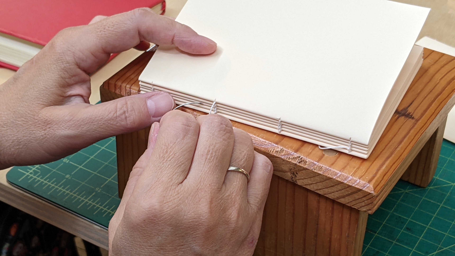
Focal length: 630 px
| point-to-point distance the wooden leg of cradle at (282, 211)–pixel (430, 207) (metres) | 0.152 |
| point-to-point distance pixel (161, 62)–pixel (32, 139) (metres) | 0.104 |
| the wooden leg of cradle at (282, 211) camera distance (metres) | 0.434 |
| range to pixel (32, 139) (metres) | 0.435 |
